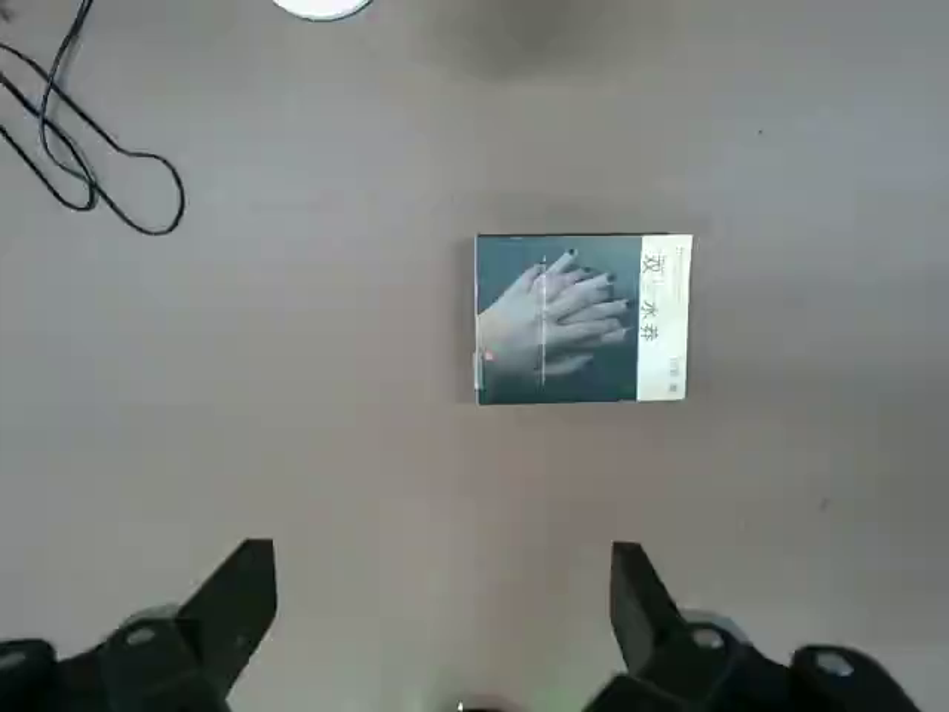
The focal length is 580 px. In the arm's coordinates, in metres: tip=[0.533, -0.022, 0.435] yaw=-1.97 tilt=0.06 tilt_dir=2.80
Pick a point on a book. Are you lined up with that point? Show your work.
Book: at (582, 315)
Going straight down, the gripper lands at: (474, 339)
Offset right in the picture ≈ 0.105 m
Offset up in the picture ≈ 0.021 m
Picture right, in the arm's axes = (cos(yaw), sin(yaw)) = (cos(-1.97), sin(-1.97)) = (-0.389, -0.921)
Picture up, in the arm's axes = (-sin(yaw), cos(yaw)) = (0.921, -0.389)
Move = offset right × picture right + offset up × picture up = 0.105 × (-0.389, -0.921) + 0.021 × (0.921, -0.389) = (-0.022, -0.105) m
Target = tip + move = (0.533, -0.022) + (-0.022, -0.105) = (0.511, -0.127) m
Length of the move = √((-0.022)² + (-0.105)²) = 0.107 m
Lined up (within 0.02 m)? 0.107 ≥ 0.02, so no
